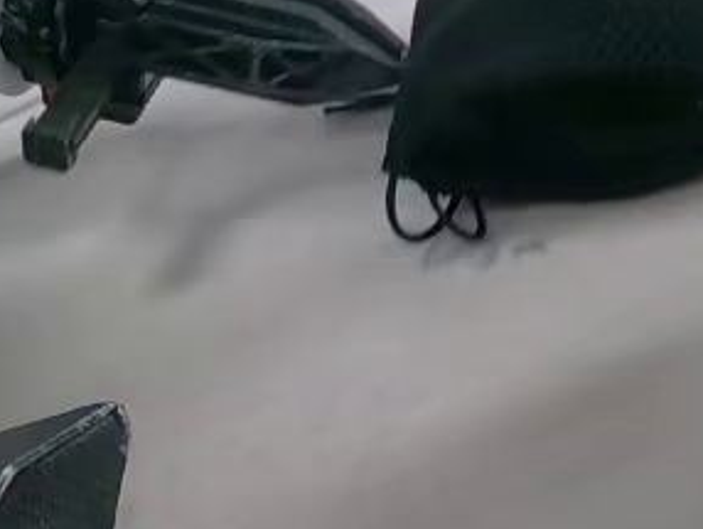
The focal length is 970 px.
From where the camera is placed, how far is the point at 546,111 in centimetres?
24.1

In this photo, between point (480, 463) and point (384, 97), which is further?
point (384, 97)

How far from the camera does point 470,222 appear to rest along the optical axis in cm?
25.4

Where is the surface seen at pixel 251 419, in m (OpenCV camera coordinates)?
(-0.022, 0.036, 0.219)

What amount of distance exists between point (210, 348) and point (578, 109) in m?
0.11

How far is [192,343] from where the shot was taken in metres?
0.24

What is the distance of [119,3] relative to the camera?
265 mm

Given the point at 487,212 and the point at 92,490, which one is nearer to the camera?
the point at 92,490

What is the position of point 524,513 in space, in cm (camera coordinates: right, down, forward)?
(3.3, 4.7, 17.9)

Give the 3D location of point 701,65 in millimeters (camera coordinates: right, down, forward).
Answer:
(85, -48, 236)

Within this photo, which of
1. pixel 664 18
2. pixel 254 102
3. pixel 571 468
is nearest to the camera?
pixel 571 468

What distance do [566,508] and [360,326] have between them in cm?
7.5

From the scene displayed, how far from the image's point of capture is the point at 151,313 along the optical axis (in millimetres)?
259

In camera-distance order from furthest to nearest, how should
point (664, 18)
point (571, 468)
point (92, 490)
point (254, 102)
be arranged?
point (254, 102) → point (664, 18) → point (571, 468) → point (92, 490)

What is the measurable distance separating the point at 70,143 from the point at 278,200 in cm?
6.1

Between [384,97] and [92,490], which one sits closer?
[92,490]

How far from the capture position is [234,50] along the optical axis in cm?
27.4

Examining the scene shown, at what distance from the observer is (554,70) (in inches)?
9.28

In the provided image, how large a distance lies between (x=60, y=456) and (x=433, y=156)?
17.8 centimetres

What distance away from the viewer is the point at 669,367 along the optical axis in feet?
0.65

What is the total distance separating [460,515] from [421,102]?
0.358 ft

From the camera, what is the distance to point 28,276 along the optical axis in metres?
0.29

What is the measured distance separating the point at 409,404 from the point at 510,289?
0.04 metres
